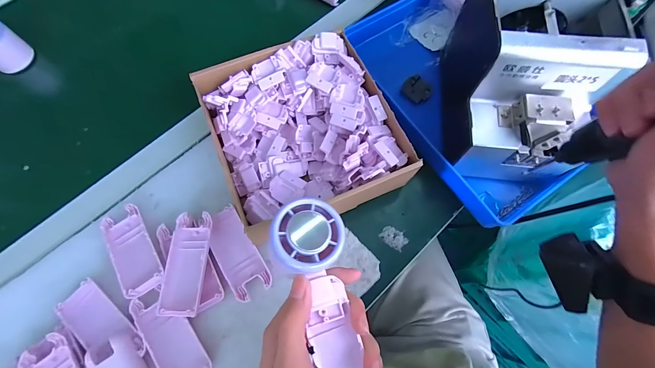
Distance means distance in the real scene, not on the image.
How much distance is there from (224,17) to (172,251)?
68.3 centimetres

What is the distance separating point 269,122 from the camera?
0.361 meters

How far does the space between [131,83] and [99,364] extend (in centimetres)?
56.5

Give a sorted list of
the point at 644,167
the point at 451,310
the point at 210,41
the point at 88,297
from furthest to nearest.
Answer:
the point at 210,41 > the point at 451,310 > the point at 88,297 > the point at 644,167

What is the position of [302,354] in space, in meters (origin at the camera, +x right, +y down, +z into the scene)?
(-0.017, 0.113, 0.201)

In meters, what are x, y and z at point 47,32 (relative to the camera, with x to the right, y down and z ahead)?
(-0.464, -0.251, 0.502)

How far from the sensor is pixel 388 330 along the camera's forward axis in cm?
48.7

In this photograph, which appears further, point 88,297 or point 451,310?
point 451,310

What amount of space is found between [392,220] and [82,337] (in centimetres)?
34.9

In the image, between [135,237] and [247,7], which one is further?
[247,7]

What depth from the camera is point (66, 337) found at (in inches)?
12.02

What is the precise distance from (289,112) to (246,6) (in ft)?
1.936

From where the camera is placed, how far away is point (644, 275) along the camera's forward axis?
204mm

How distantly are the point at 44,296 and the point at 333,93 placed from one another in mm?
393

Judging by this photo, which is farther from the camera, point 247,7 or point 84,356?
point 247,7

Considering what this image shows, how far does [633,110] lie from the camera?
0.560 feet

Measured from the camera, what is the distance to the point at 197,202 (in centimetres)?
37.4

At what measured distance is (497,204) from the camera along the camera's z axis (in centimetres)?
36.3

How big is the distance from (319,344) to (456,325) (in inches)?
12.61

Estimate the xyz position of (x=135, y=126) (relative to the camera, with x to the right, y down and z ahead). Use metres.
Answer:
(-0.419, -0.125, 0.663)

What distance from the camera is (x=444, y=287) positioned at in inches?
19.26

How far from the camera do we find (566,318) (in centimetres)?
44.5

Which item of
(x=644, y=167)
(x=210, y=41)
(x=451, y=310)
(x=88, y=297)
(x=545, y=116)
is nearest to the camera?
(x=644, y=167)
